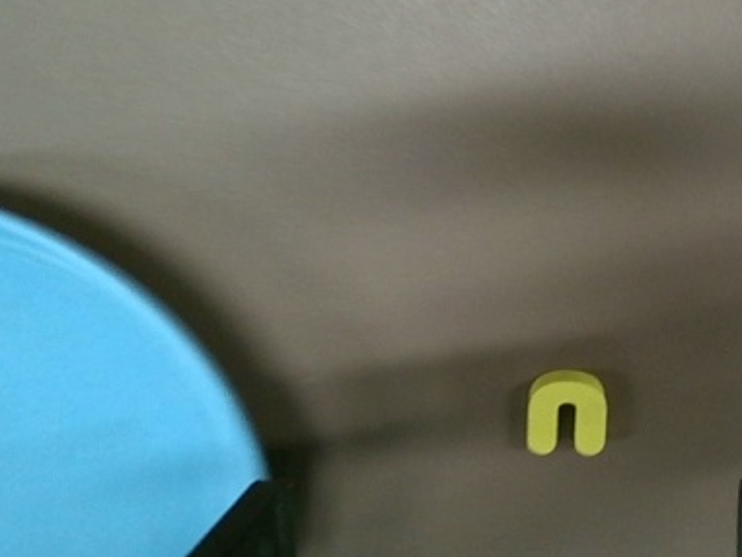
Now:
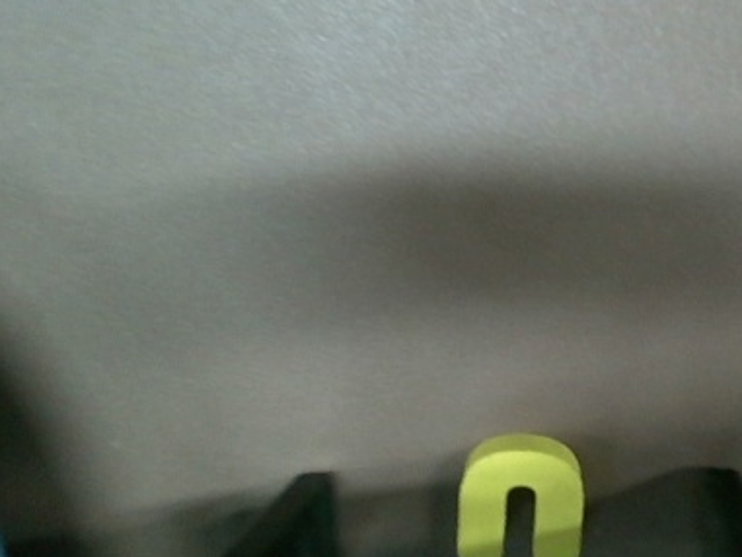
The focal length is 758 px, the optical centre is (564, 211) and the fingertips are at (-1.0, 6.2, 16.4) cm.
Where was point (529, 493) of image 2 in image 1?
[572, 407]
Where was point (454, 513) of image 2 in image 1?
[524, 418]
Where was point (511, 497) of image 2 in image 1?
[560, 410]
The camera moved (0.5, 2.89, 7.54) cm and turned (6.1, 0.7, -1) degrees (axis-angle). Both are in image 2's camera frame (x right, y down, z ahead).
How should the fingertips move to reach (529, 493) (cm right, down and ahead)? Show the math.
In image 1: (572, 407)
Lens distortion: small
Corrected for the turn = (572, 407) rotated by (-6.1, -0.7, 1) degrees = (559, 496)
Shift in x = 559 - 529 = 30 px
Pixels from centre = 559 - 564 = -5 px
Depth = (focal length * move right - pixels from centre * move ahead) / shift = (758 * 0.5 - (-5) * 7.54) / 30 = (379 - (-37.7)) / 30 = 416.7 / 30 = 13.9 cm
Right of the camera = (x - centre x) * depth / focal length = (529 - 564) * 13.9 / 758 = -0.6 cm
Down from the camera = (y - centre y) * depth / focal length = (493 - 211) * 13.9 / 758 = 5.2 cm
From the fingertips = (right, down, depth) - fingertips = (-0.6, 5.2, 13.9) - (-1.0, 6.2, 16.4) = (0.4, -1.0, -2.5) cm
Between the fingers? maybe
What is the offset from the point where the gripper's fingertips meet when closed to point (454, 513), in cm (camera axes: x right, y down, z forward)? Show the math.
In image 1: (524, 418)
Lens distortion: small
Corrected for the turn = (524, 418) rotated by (-6.1, -0.7, 1) degrees = (509, 507)
Shift in x = 509 - 454 = 55 px
Pixels from centre = 509 - 564 = -55 px
Depth = (focal length * move right - pixels from centre * move ahead) / shift = (758 * 0.5 - (-55) * 7.54) / 55 = (379 - (-414.7)) / 55 = 793.7 / 55 = 14.4 cm
Right of the camera = (x - centre x) * depth / focal length = (454 - 564) * 14.4 / 758 = -2.1 cm
Down from the camera = (y - centre y) * depth / focal length = (513 - 211) * 14.4 / 758 = 5.7 cm
From the fingertips = (right, down, depth) - fingertips = (-2.1, 5.7, 14.4) - (-1.0, 6.2, 16.4) = (-1.1, -0.5, -2.0) cm
Between the fingers? yes
